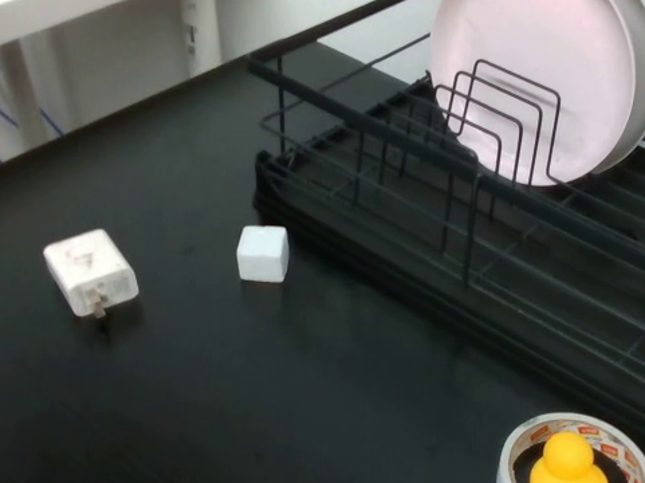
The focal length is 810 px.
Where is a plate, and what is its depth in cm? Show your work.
Pixel: (531, 74)
Edges: (436, 89), (634, 89)
Size in the image = 634 − 436 = 198 px
Actual size ≈ 17.4 cm
Depth = focal length × actual size ÷ size in the image = 810 × 17.4 ÷ 198 = 71.2 cm
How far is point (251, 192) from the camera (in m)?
0.712
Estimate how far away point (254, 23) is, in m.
1.053
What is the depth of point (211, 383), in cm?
56.4
